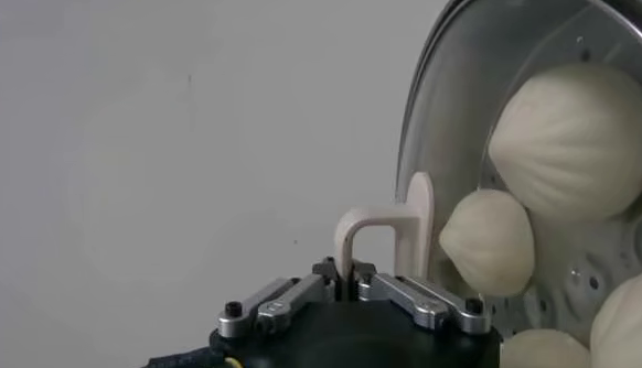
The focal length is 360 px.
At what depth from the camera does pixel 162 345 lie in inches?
21.24

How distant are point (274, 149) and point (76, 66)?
0.274 meters

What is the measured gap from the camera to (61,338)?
527 mm

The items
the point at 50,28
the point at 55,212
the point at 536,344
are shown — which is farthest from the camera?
the point at 55,212

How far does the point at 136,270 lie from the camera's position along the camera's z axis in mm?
516

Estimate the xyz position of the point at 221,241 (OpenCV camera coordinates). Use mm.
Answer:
(-142, 82, 516)

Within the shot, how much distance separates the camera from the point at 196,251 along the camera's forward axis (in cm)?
51.7

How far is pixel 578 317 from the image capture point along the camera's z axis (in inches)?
8.15

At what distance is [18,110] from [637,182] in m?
0.628

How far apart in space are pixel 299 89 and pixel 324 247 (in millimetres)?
222

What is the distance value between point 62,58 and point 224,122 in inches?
8.59

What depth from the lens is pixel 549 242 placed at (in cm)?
22.9

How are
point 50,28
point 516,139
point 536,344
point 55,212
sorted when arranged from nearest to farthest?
point 516,139 → point 536,344 → point 50,28 → point 55,212

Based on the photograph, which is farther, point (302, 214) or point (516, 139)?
point (302, 214)

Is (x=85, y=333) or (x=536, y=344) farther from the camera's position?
(x=85, y=333)

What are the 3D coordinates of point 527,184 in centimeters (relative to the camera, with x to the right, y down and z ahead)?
(10.7, 0.0, 18.5)

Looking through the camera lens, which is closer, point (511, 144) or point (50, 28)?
point (511, 144)

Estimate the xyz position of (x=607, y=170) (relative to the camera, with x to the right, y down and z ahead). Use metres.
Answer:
(0.130, -0.006, 0.161)

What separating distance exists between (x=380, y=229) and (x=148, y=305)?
354mm

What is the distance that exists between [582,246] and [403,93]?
32.3 cm

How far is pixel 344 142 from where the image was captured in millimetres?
496

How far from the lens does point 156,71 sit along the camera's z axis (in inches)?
18.49

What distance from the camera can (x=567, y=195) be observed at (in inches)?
6.85
